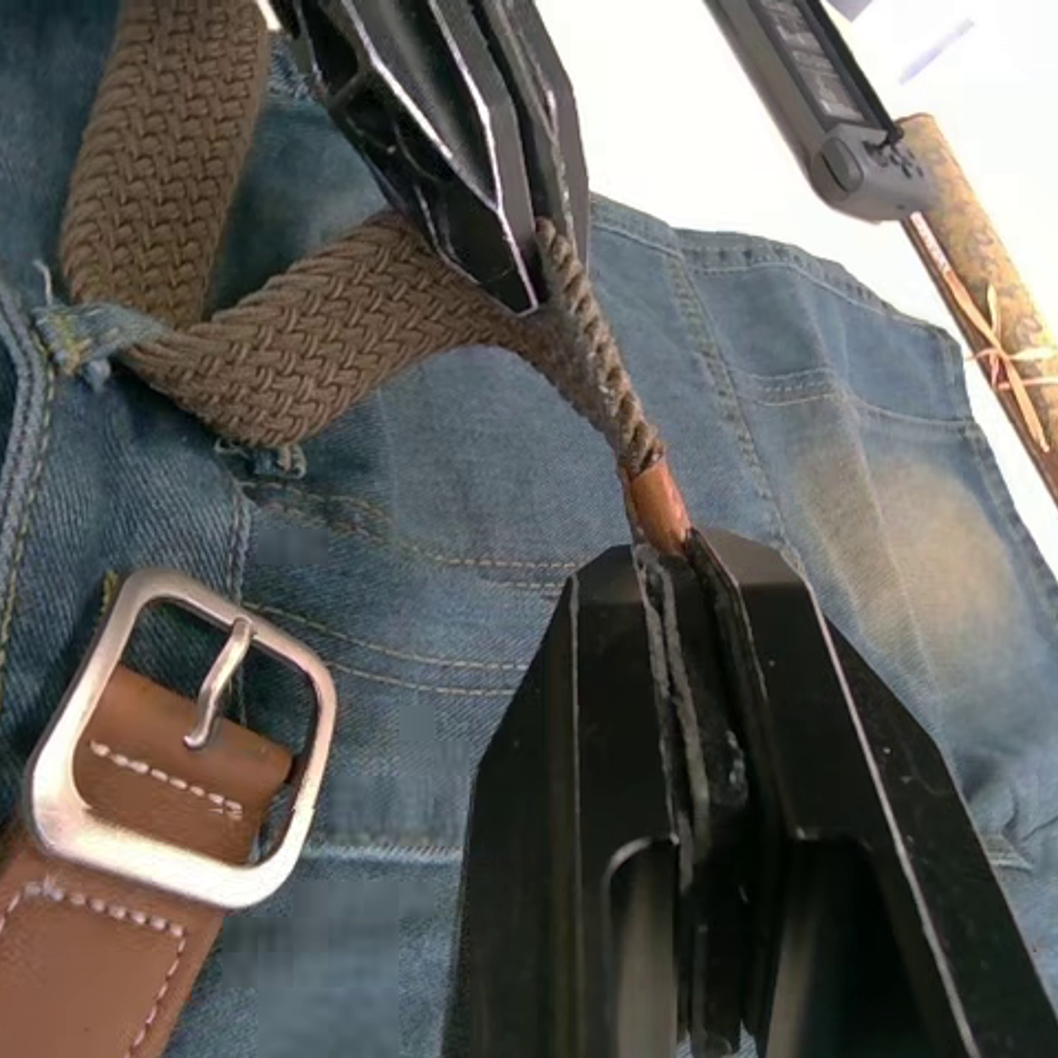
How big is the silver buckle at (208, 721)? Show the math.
Actual size ~ 4.2 cm
Opposite edges: (130, 878), (260, 618)
Size in pixels = sqrt((260 - 130)**2 + (878 - 618)**2) = 291 px
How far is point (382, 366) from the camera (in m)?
0.15
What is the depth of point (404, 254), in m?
0.14
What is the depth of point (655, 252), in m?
0.34
